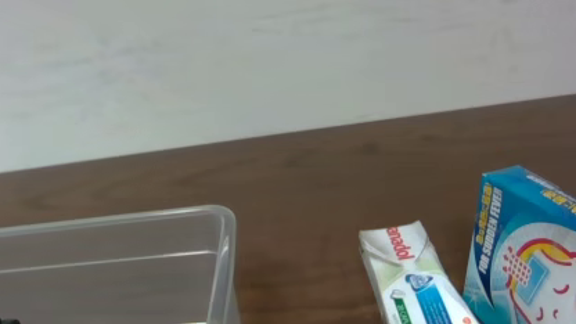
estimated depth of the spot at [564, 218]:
227 mm
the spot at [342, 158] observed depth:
514 mm
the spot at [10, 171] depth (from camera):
597 mm
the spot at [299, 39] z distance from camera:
575 mm
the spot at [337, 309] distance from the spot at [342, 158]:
228 mm
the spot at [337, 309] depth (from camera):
314 mm
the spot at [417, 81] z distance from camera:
602 mm
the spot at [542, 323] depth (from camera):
245 mm
